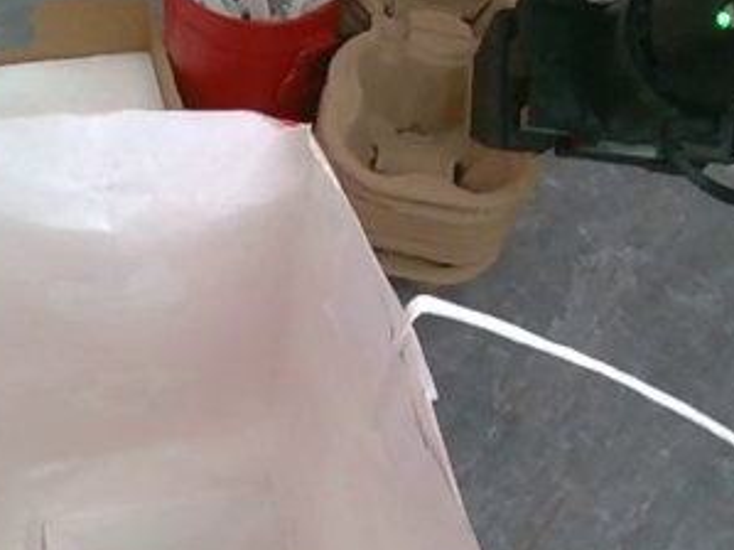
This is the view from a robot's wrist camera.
gift bag position in the image: (177,433)
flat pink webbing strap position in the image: No flat pink webbing strap in this image.
the spot at (3,45) ↔ the spot at (94,462) distance: 0.30 metres.
